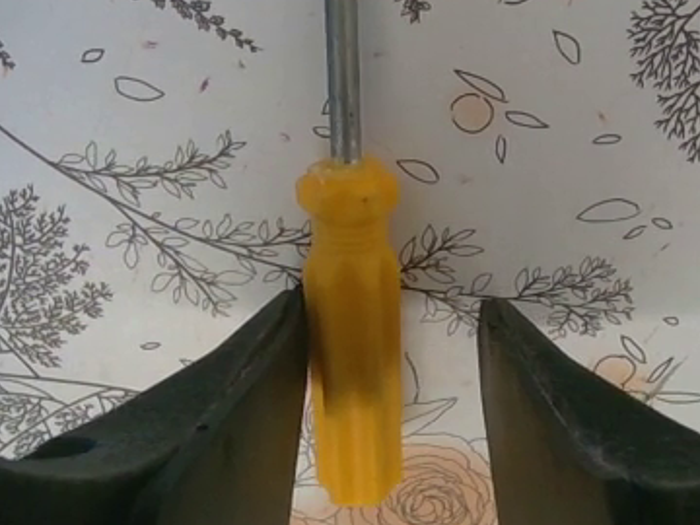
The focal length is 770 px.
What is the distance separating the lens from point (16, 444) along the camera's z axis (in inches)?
6.85

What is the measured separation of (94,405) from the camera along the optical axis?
16.7 cm

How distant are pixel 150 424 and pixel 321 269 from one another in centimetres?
5.3

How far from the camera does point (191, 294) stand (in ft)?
0.500

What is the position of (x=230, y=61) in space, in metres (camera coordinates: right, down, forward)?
(-0.020, -0.034, 0.130)

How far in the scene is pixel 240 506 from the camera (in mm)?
90

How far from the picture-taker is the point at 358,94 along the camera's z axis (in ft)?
0.422

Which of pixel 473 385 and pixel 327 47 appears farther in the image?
pixel 473 385

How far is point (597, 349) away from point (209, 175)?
82mm

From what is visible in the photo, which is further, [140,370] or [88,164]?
[140,370]

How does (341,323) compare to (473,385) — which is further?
(473,385)

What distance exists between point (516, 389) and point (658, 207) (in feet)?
0.188

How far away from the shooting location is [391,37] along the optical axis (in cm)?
12.5

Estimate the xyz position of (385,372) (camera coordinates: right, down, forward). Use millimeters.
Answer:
(7, 20, 141)

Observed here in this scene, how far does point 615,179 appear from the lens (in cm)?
13.4

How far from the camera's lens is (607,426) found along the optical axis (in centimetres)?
8.3

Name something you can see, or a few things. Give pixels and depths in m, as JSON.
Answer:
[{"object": "screwdriver", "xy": [352, 356], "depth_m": 0.139}]

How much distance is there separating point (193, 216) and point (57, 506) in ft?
0.332
